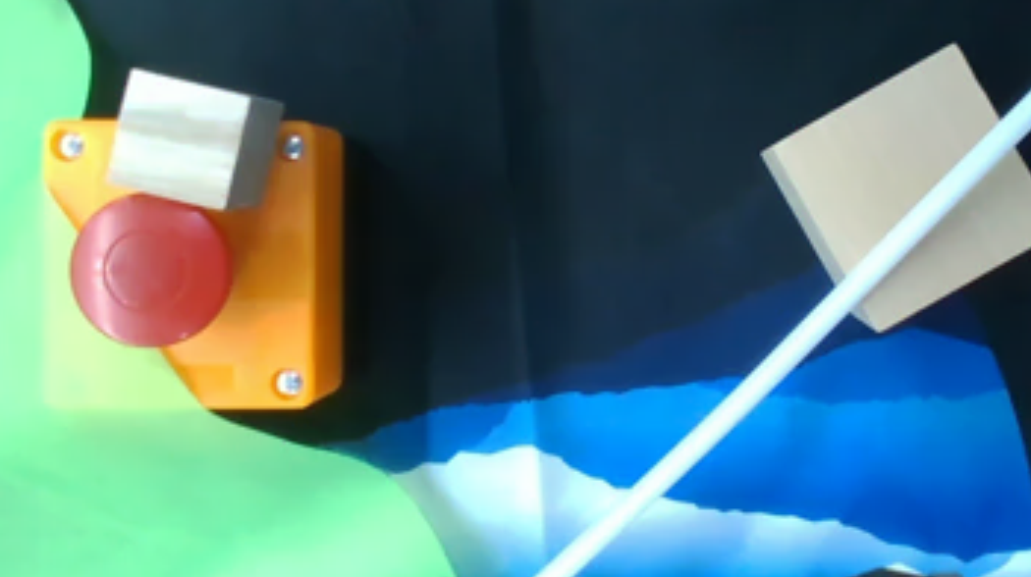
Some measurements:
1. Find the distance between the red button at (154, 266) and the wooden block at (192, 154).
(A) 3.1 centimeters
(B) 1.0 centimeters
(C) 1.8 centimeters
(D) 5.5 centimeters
A
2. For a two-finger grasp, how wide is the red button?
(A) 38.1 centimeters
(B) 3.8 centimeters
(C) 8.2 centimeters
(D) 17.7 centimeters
B
